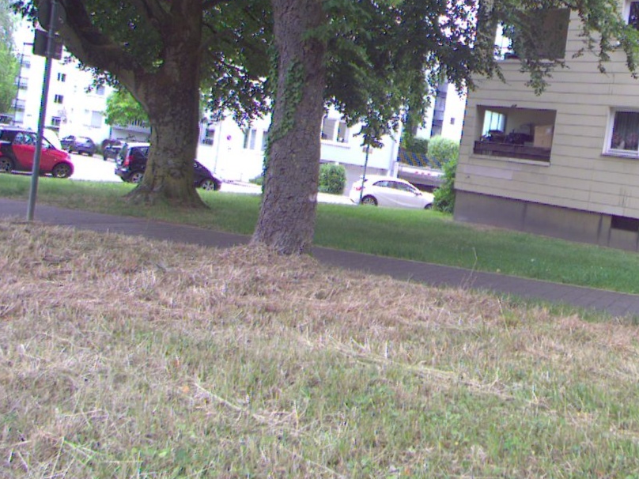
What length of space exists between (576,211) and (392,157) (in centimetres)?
2965

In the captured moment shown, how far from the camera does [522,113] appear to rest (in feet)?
73.9

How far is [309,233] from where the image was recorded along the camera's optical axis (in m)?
8.15

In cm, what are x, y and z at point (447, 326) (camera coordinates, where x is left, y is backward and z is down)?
(-98, -596, 64)

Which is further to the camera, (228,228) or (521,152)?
(521,152)

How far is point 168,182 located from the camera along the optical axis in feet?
53.0

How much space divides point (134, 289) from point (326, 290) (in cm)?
155

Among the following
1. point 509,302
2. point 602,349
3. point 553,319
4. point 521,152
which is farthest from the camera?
point 521,152

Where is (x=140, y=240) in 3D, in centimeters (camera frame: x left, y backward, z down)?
(220, -1048, 0)

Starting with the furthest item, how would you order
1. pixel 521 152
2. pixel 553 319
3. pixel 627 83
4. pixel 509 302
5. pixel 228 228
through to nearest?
pixel 521 152 > pixel 627 83 > pixel 228 228 > pixel 509 302 > pixel 553 319

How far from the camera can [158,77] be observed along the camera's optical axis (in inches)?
640

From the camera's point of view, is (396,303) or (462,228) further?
(462,228)

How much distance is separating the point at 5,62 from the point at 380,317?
187ft

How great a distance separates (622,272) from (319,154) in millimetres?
7283

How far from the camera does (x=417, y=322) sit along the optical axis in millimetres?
5980

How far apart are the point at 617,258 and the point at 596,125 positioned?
14.6ft

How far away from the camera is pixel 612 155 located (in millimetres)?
18133

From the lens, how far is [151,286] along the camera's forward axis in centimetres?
676

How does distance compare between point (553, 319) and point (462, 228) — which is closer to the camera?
point (553, 319)

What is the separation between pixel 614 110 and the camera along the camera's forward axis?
18.3 m

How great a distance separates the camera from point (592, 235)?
60.8 ft

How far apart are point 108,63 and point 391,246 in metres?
6.58

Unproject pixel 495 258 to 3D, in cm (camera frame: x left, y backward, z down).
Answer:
(-301, -1311, 31)
